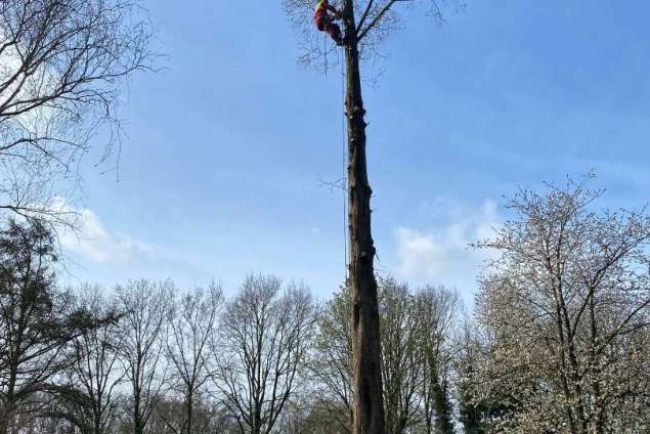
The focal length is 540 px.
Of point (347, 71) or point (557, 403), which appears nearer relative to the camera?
point (347, 71)

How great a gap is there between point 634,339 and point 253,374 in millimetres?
20754

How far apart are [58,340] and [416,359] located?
14.8 meters

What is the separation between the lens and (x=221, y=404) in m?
28.6

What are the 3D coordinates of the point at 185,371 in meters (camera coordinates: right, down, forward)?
(-7.43, 8.23, 28.88)

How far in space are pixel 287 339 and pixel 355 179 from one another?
24.6 meters

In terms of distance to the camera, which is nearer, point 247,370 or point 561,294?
point 561,294

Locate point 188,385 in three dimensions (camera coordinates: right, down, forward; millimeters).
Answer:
(-7148, 8841, 28391)

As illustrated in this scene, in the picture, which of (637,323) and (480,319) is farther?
(480,319)

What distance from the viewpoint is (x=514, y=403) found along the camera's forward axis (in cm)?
1380

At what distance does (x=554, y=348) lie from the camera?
1174 cm

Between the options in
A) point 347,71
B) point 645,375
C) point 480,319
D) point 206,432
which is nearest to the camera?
point 347,71

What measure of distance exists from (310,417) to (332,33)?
22.8m

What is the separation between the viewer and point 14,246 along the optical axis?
7.15 meters

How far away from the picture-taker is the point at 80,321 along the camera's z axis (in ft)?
34.0

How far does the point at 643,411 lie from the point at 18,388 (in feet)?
43.6

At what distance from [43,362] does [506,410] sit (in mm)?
18195

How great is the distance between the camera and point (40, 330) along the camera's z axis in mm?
10375

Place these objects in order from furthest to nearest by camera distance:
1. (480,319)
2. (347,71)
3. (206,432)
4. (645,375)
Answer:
(206,432) > (480,319) > (645,375) > (347,71)

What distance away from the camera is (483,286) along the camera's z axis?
541 inches

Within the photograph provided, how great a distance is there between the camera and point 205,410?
32969mm

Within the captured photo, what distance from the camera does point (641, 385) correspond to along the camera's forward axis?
10.9 meters

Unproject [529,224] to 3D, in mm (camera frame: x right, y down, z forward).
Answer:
(4813, 180, 12711)
